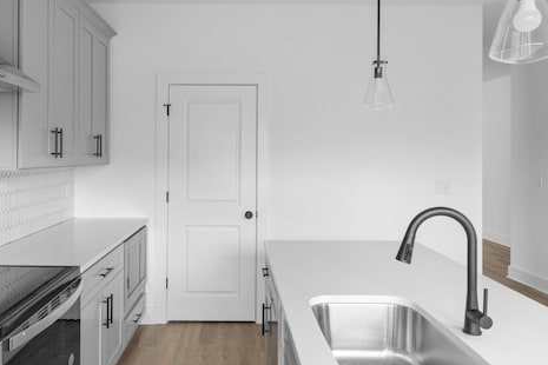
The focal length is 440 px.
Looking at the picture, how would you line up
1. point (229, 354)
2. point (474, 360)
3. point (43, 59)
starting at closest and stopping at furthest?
point (474, 360) < point (43, 59) < point (229, 354)

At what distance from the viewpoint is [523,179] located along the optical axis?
5062 mm

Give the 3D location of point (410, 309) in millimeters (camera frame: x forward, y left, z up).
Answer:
(1653, -487, -453)

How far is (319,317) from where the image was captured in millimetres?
1662

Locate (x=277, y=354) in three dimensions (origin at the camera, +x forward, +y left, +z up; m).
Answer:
(1.85, -0.01, -0.71)

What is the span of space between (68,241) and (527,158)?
15.4ft

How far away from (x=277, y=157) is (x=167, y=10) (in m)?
1.54

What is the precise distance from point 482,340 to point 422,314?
0.26 meters

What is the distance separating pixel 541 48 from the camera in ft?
3.75

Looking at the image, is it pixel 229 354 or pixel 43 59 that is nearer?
pixel 43 59

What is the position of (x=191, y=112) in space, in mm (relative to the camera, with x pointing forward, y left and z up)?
(3574, 692, 587)

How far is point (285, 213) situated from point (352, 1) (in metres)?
1.84

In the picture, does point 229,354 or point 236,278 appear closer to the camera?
point 229,354

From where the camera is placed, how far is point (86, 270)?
212 centimetres

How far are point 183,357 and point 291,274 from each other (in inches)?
61.8

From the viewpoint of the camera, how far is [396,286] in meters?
1.83

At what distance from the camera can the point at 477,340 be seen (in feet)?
4.41

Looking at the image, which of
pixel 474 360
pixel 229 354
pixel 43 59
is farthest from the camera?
pixel 229 354

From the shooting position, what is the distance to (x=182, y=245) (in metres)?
3.65

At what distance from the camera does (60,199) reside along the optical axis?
10.7 feet

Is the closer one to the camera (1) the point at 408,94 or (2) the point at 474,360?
(2) the point at 474,360

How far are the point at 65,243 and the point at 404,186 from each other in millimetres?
2676

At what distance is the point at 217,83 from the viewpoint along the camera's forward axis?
3.57 meters
